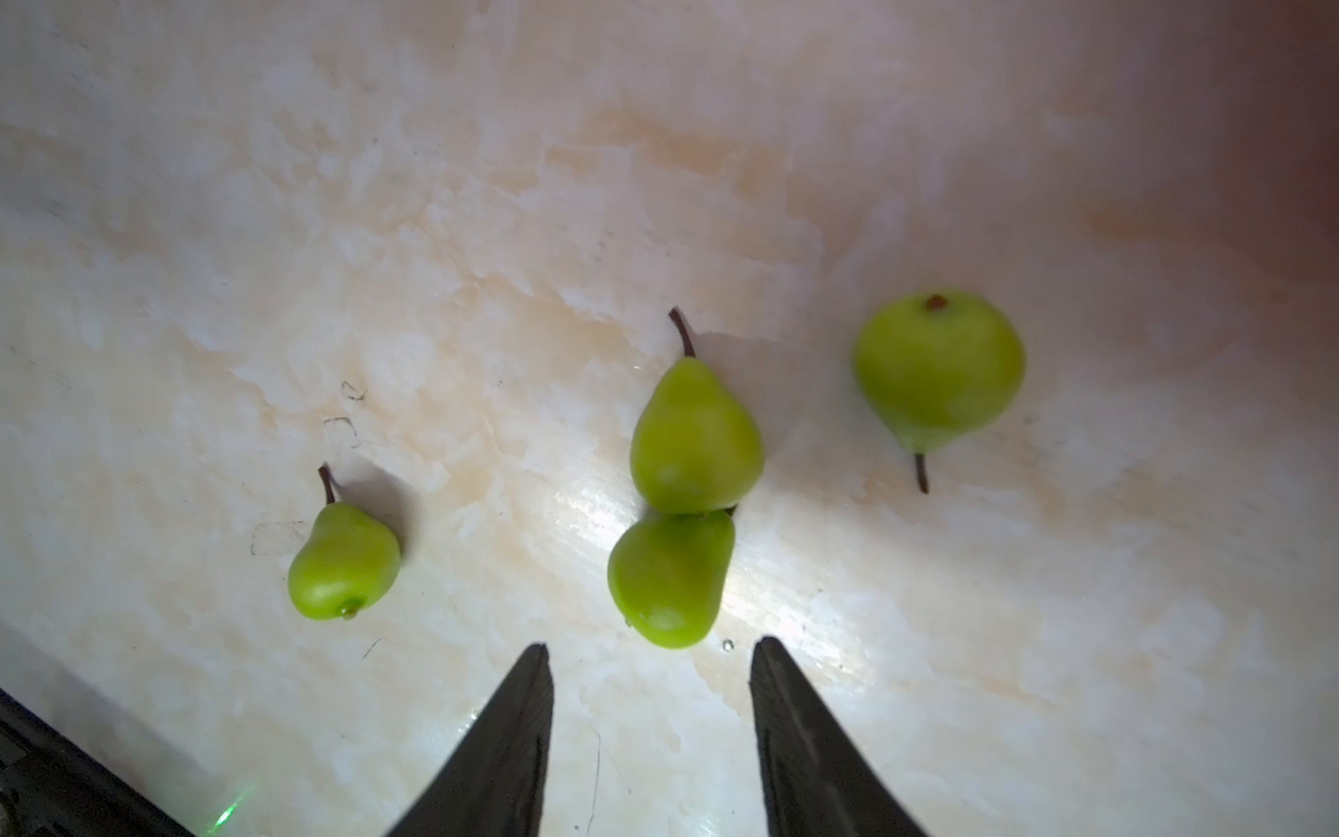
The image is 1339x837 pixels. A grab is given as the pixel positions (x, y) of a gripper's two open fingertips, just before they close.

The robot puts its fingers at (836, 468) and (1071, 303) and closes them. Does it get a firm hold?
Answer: Yes

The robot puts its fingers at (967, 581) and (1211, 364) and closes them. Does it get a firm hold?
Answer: No

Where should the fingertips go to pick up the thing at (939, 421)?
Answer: [[861, 476], [974, 239]]

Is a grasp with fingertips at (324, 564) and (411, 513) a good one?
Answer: Yes

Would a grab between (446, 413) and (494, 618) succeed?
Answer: No

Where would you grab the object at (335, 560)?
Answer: [[358, 617], [372, 475]]

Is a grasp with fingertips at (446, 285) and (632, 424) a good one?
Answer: No

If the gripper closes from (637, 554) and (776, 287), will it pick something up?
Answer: Yes

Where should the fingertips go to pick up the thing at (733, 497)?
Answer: [[614, 385], [792, 492]]

